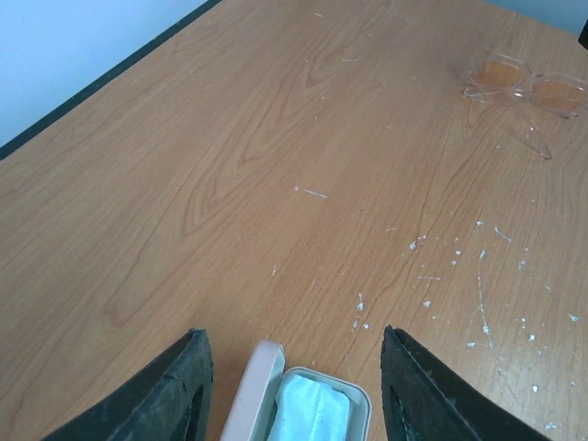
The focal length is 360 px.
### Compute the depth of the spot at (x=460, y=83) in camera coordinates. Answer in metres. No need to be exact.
0.47 metres

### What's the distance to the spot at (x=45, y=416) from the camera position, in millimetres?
246 millimetres

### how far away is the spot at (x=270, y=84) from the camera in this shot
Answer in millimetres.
433 millimetres

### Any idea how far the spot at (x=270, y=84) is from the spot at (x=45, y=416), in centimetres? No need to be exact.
38 centimetres

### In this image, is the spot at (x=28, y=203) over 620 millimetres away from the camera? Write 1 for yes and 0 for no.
0

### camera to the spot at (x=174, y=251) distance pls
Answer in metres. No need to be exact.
0.32 metres

